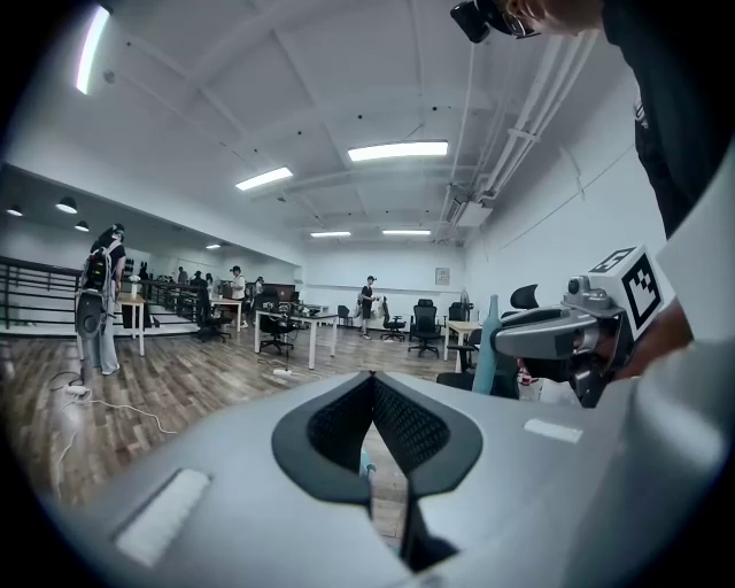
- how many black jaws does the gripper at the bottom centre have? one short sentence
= The gripper has two black jaws.
- The point at (265, 179) closer than 4.7 metres to the lens?
= yes
- For this photo, is the point at (410, 222) or the point @ (488, 343) closer to the camera?
= point @ (488, 343)
- Could you tell me how far apart the point @ (488, 343) and the point at (396, 160) really are in metres?
= 3.40
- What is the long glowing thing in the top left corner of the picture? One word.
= Light
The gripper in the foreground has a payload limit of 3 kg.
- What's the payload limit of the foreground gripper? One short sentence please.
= The foreground gripper's payload limit is 3 kg.
- For this image, is the camera closer to the point at (469, 163) or not, when compared with the point at (447, 221)?
= yes
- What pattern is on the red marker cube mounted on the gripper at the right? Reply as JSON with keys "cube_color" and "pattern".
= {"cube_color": "white and black, not red", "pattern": "black-and-white square fiducial marker"}
